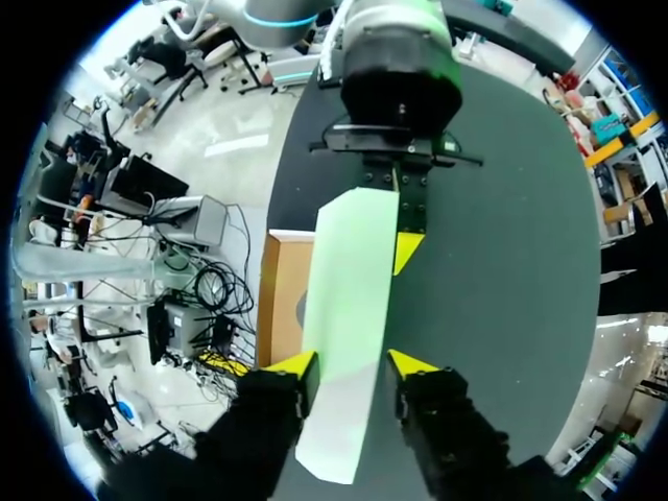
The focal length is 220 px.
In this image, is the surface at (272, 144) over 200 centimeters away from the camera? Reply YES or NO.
NO
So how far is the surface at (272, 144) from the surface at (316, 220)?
117.3 centimeters
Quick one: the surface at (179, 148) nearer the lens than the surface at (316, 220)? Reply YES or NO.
NO
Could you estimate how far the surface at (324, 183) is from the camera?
29.4 centimeters
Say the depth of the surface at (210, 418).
105.6 centimeters
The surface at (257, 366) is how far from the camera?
26.3 centimeters
